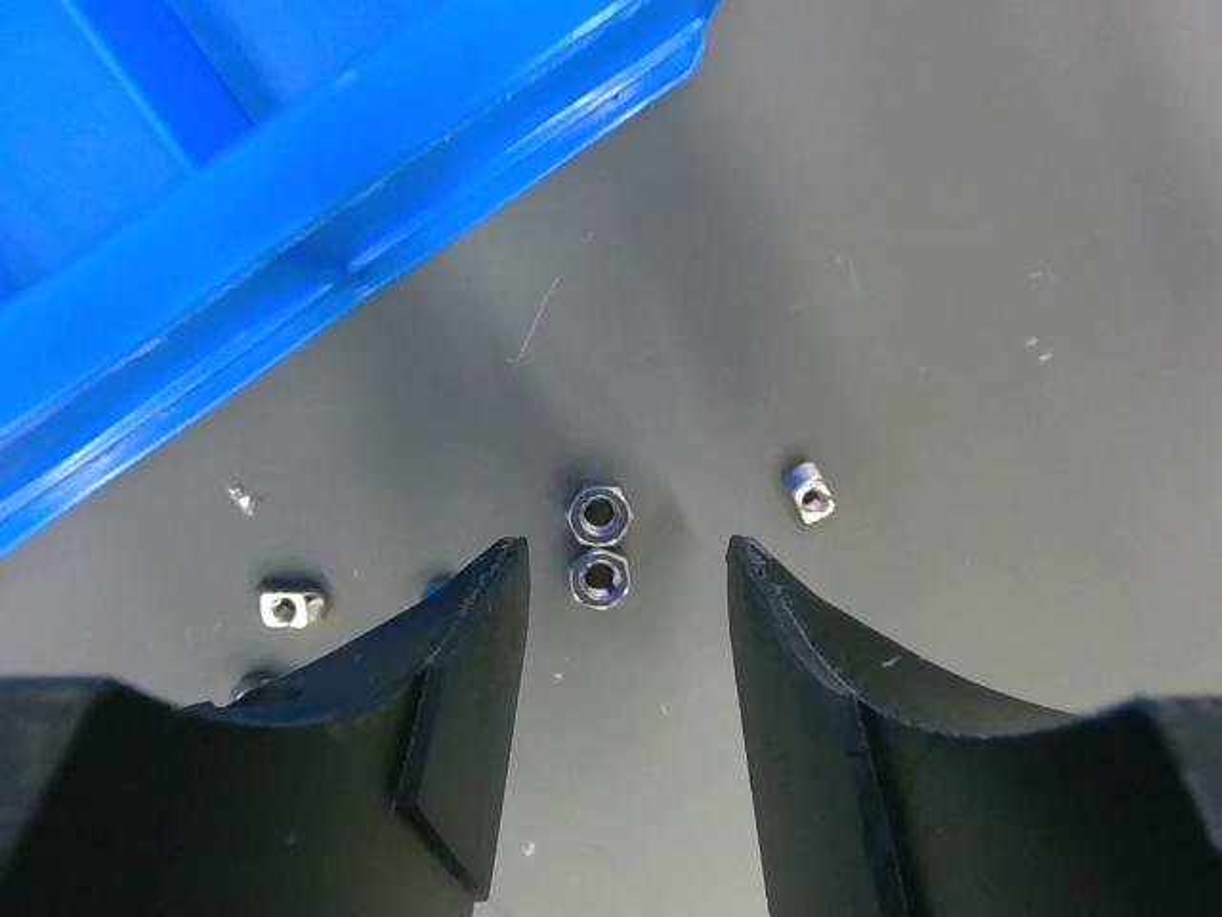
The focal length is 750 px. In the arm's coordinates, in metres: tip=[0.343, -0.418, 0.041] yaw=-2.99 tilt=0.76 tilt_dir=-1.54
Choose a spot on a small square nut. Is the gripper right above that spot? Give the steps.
Small square nut: at (294, 610)
Where the gripper would land: (617, 535)
Offset right in the image ≈ -0.072 m
Offset up in the image ≈ -0.014 m
Image right, in the arm's axes = (cos(yaw), sin(yaw)) = (cos(-2.99), sin(-2.99)) = (-0.989, -0.151)
Image up, in the arm's axes = (-sin(yaw), cos(yaw)) = (0.151, -0.989)
Move = offset right × image right + offset up × image up = -0.072 × (-0.989, -0.151) + (-0.014) × (0.151, -0.989) = (0.069, 0.025) m
Target = tip + move = (0.343, -0.418) + (0.069, 0.025) = (0.412, -0.393) m
Distance to move = √(0.069² + 0.025²) = 0.073 m
Lined up (within 0.02 m)? 0.073 ≥ 0.02, so no
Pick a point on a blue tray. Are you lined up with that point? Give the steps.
Blue tray: at (226, 167)
Where the gripper would land: (617, 535)
Offset right in the image ≈ -0.045 m
Offset up in the image ≈ 0.056 m
Image right, in the arm's axes = (cos(yaw), sin(yaw)) = (cos(-2.99), sin(-2.99)) = (-0.989, -0.151)
Image up, in the arm's axes = (-sin(yaw), cos(yaw)) = (0.151, -0.989)
Move = offset right × image right + offset up × image up = -0.045 × (-0.989, -0.151) + 0.056 × (0.151, -0.989) = (0.053, -0.049) m
Target = tip + move = (0.343, -0.418) + (0.053, -0.049) = (0.396, -0.467) m
Distance to move = √(0.053² + (-0.049)²) = 0.072 m
Lined up (within 0.02 m)? 0.072 ≥ 0.02, so no
